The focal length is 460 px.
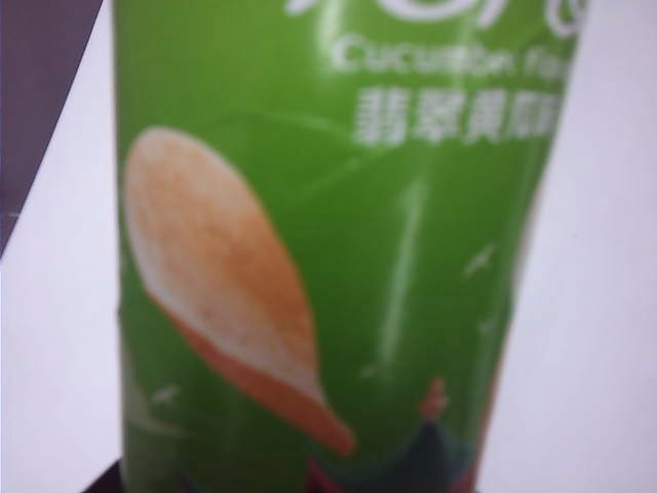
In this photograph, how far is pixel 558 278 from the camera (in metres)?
0.267

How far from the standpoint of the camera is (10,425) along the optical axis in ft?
0.954

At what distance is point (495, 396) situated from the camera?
263 mm

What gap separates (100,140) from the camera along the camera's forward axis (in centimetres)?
29.8

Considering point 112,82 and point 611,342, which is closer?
point 611,342

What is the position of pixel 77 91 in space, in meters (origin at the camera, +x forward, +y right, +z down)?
(0.302, -0.167, -0.100)

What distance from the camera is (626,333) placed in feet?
0.858

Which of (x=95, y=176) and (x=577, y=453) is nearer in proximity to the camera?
(x=577, y=453)

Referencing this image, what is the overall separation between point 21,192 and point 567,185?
0.764 metres

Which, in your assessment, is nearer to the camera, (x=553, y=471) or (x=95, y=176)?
(x=553, y=471)

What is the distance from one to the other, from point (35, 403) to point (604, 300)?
0.345 metres

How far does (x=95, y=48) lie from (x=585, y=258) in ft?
1.076

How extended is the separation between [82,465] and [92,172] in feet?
0.595

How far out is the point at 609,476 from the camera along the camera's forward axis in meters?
0.257

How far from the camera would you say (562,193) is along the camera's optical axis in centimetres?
27.0

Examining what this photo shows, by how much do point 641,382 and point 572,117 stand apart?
154mm

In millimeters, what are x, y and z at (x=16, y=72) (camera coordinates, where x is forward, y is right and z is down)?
(636, -437, -239)

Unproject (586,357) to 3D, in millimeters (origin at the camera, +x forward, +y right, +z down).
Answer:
(262, 140, 62)

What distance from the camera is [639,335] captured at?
26.1 centimetres

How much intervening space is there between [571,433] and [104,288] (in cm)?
28.8

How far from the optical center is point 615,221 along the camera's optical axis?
26.7 centimetres
